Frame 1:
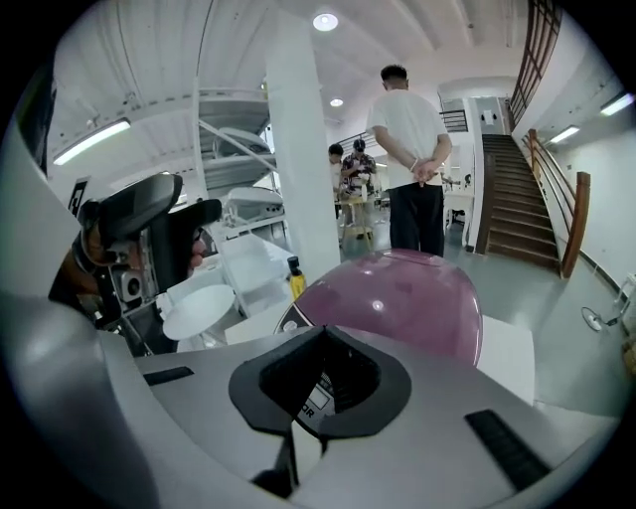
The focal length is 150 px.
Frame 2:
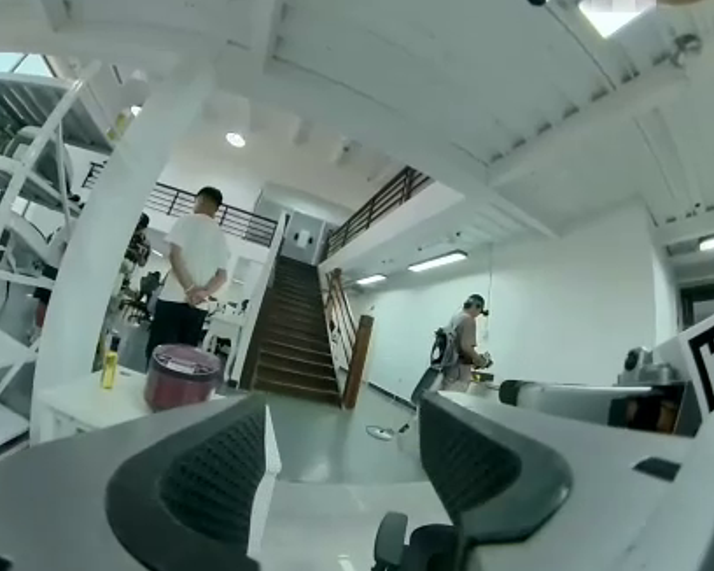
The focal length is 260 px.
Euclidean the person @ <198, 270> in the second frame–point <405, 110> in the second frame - 194 cm
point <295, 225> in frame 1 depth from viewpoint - 87 cm
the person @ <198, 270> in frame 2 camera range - 169 cm
